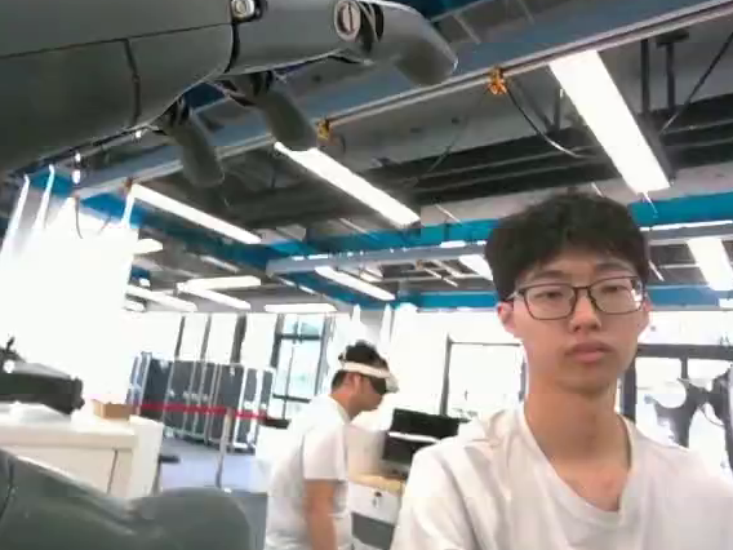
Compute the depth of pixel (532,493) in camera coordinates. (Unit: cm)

62.5 centimeters

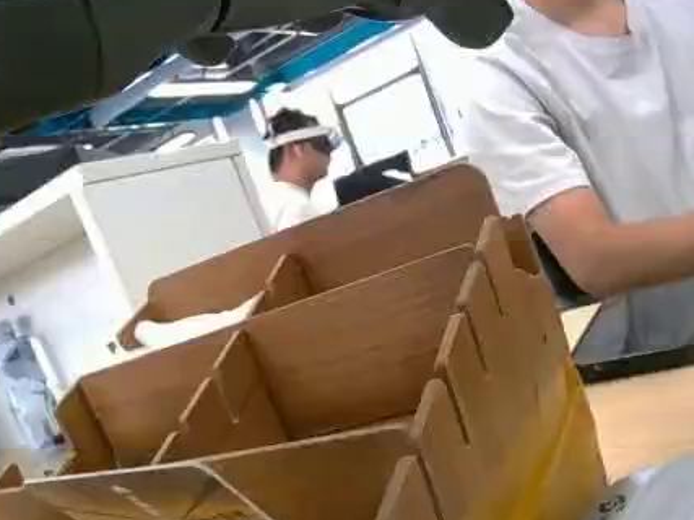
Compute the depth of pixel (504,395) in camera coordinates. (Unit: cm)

20.3 centimeters

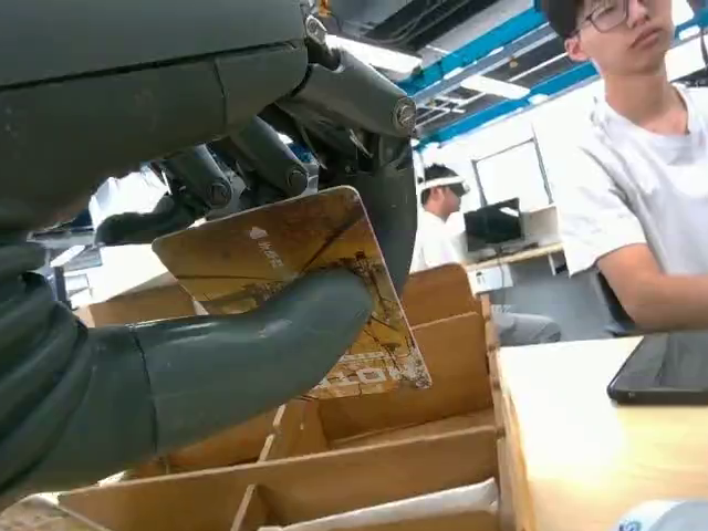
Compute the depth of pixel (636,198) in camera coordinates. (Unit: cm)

74.0 centimeters

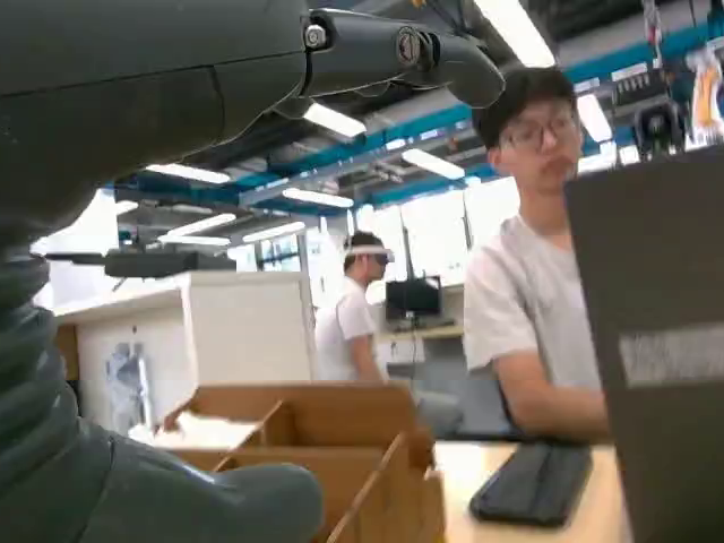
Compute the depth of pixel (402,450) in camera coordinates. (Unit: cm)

23.6 centimeters

